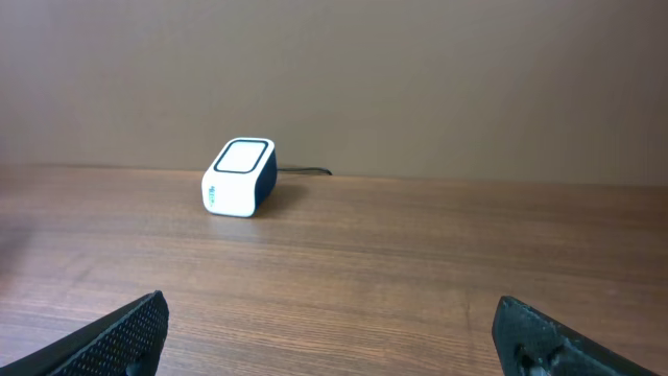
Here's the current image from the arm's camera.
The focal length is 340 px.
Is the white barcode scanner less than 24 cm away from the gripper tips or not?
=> No.
